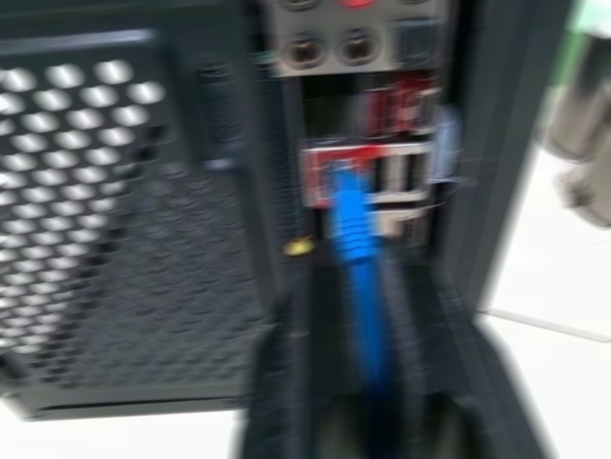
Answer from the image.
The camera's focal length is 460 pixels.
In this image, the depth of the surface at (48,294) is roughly six inches.
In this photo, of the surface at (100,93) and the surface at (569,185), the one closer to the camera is the surface at (100,93).
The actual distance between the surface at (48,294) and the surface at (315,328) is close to five inches.
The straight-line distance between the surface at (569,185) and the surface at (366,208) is eleven inches.
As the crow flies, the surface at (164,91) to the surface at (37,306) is four inches.
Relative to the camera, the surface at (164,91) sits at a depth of four inches.
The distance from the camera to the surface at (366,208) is four inches.
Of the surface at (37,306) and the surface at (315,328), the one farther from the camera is the surface at (37,306).
